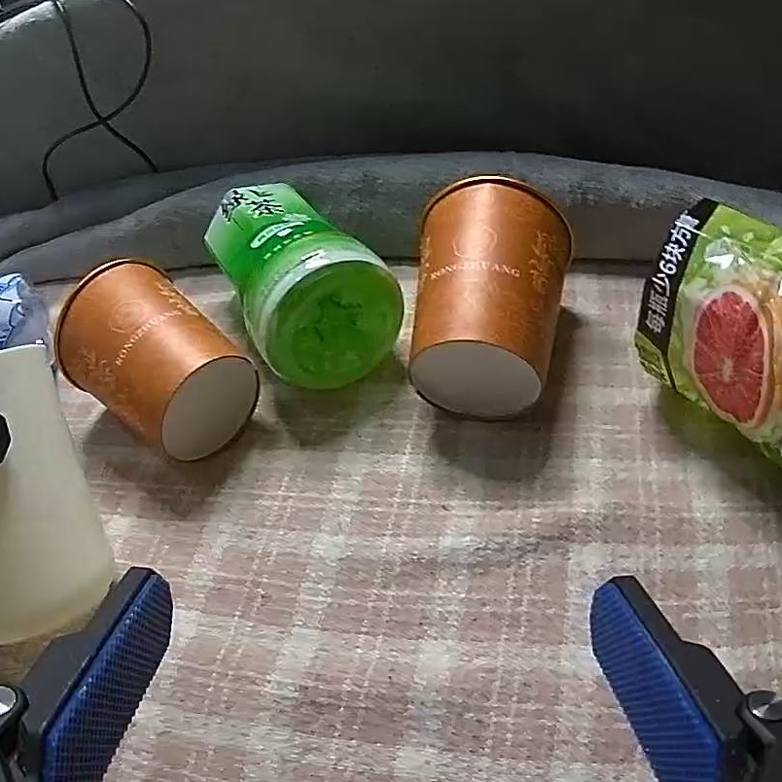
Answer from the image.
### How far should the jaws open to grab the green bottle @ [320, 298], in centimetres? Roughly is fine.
6

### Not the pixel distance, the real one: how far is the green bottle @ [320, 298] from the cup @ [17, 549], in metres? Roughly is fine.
0.14

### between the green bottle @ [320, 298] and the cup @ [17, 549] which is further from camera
green bottle

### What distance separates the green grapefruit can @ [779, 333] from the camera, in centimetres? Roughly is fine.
16

